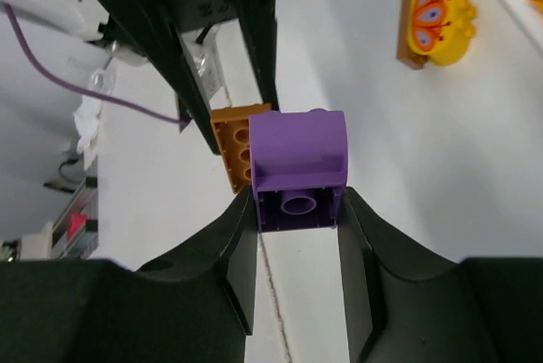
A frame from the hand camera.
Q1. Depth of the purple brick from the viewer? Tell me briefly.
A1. Depth: 12.0cm.

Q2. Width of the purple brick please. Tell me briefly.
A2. Looks like 3.1cm.

